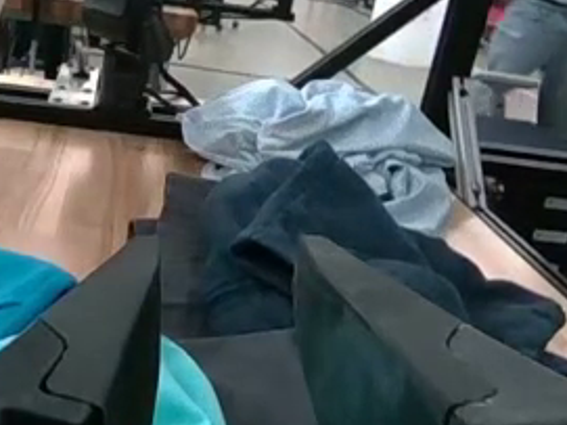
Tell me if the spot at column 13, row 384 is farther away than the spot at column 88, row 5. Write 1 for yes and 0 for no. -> 0
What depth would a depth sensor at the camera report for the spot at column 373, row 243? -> 15.8 in
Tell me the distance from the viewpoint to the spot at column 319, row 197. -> 16.2 in
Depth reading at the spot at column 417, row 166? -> 25.2 in
